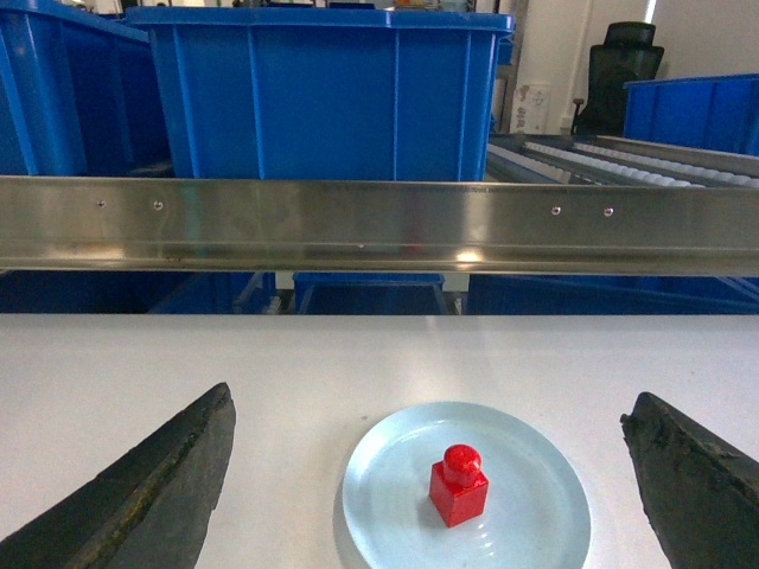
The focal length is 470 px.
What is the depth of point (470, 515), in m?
0.34
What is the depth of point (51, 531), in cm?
6.1
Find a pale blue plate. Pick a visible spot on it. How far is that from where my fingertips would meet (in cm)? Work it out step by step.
Where the fingertips would meet: pixel (428, 402), depth ≈ 10.1 cm
Pale blue plate: pixel (534, 522), depth ≈ 34.4 cm
Ahead = object depth - fingertip depth = 34.4 - 10.1 = 24.3 cm
Right of the fingertips ≈ 9.9 cm
Down from the fingertips ≈ 14.4 cm
Distance = √(ahead² + right² + down²) = √(24.3² + 9.9² + 14.4²) = 29.9 cm
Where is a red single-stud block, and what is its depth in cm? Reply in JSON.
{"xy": [459, 486], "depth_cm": 32.9}
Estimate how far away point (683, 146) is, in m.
1.04
